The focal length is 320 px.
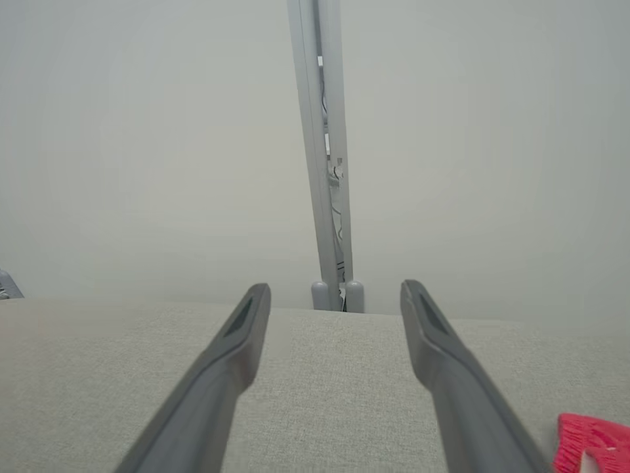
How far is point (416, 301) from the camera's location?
9.0 cm

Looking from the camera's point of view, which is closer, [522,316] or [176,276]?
[522,316]

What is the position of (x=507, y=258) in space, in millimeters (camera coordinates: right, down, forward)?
(351, 40, 570)

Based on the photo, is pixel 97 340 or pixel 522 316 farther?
pixel 522 316

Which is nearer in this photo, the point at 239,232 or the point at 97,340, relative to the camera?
the point at 97,340

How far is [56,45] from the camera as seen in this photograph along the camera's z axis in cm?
61.6

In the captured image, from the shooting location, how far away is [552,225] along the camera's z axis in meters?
0.525

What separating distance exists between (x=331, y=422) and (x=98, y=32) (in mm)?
716

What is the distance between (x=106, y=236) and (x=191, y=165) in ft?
1.047

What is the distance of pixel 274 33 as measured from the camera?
523 mm

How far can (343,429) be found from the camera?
247mm

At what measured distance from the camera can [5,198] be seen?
823 mm

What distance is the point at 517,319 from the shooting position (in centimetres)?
61.6

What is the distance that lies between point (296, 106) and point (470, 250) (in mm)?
400

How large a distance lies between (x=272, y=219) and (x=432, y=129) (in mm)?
338

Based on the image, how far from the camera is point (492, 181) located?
1.724 ft

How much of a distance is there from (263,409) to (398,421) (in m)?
0.115

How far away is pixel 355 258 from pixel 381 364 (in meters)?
0.362

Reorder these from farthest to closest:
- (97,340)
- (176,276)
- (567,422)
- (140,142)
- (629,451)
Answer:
(176,276)
(140,142)
(97,340)
(567,422)
(629,451)

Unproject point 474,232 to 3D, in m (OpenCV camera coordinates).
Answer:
(0.286, -0.008, 0.568)

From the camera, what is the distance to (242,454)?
236 mm

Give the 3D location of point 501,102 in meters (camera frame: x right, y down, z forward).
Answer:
(0.275, -0.199, 0.478)

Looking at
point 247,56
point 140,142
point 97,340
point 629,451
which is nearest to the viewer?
point 629,451
